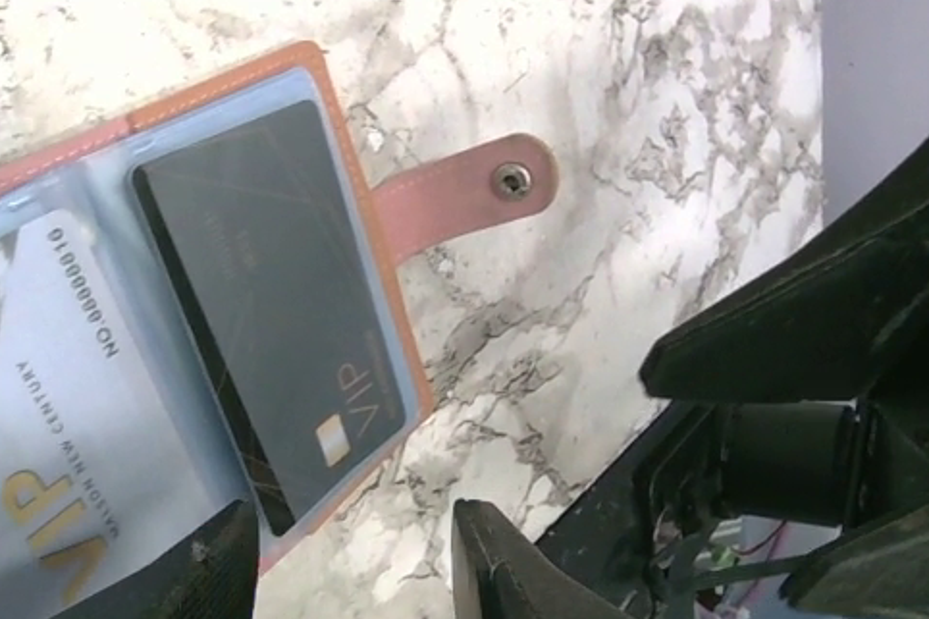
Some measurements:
1. Someone directly behind the camera, looking where it looks, wants to face the black VIP card at (276, 307). Should they turn left or right?
Left
2. Is the black VIP card at (276, 307) more or less of a hazard to an arm working on the right side of the view than to one on the left?
Less
